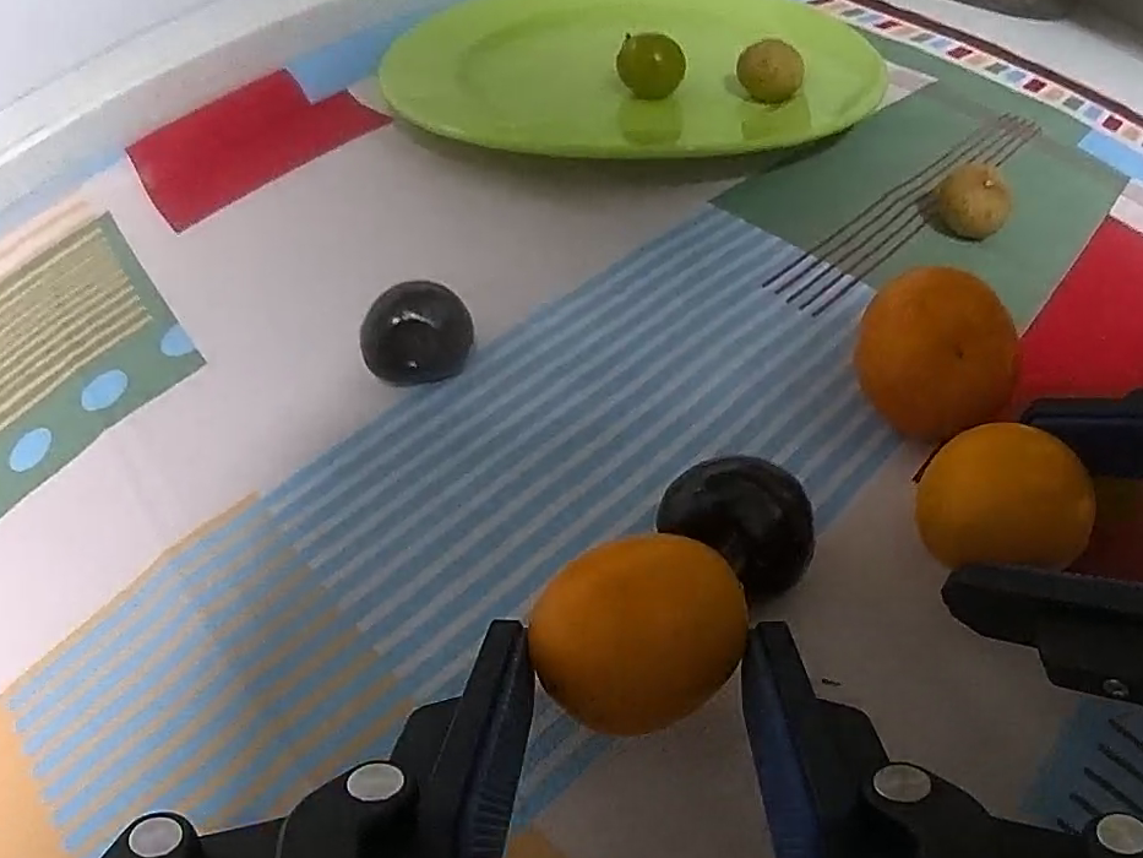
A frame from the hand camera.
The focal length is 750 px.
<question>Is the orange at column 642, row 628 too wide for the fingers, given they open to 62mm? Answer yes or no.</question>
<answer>no</answer>
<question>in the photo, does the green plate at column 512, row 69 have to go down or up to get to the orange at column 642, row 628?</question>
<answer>down</answer>
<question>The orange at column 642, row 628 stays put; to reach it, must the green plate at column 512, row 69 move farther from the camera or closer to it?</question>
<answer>closer</answer>
